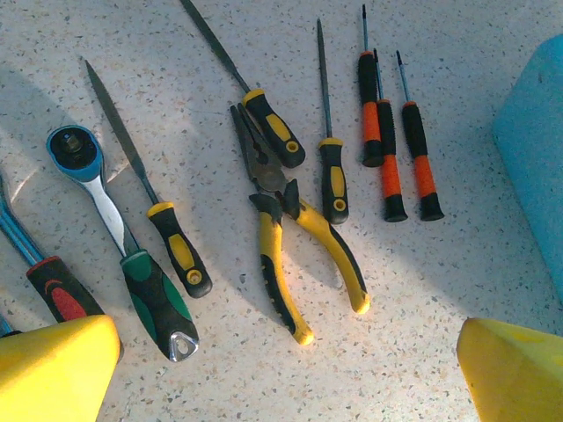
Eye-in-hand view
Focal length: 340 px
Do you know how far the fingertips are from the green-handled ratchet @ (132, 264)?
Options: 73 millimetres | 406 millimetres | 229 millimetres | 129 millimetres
129 millimetres
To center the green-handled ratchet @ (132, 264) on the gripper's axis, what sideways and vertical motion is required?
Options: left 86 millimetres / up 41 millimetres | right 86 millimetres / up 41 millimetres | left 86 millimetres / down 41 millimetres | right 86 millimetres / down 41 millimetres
left 86 millimetres / down 41 millimetres
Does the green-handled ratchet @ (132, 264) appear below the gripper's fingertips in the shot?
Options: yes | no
no
